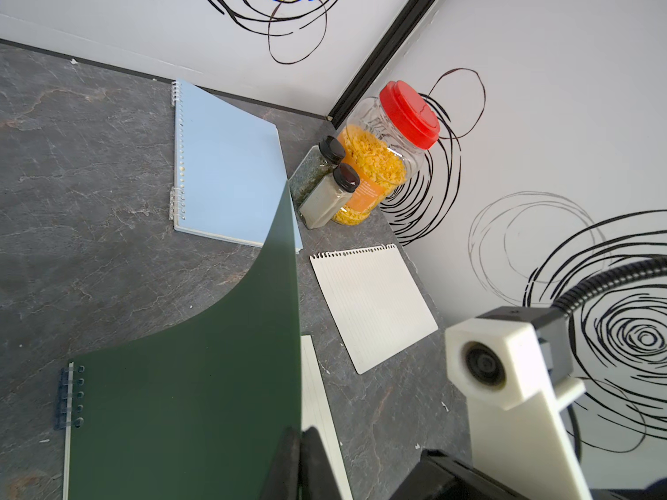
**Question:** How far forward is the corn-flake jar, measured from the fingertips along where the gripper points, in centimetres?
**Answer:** Approx. 40.8 centimeters

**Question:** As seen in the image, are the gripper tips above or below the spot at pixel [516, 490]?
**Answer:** Above

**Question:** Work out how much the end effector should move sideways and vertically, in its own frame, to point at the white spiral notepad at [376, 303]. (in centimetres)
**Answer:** Right 12.8 centimeters; down 19.3 centimeters

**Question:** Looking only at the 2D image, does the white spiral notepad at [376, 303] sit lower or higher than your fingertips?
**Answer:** Higher

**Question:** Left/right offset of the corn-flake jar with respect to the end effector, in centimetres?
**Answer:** Right 12.7 centimeters

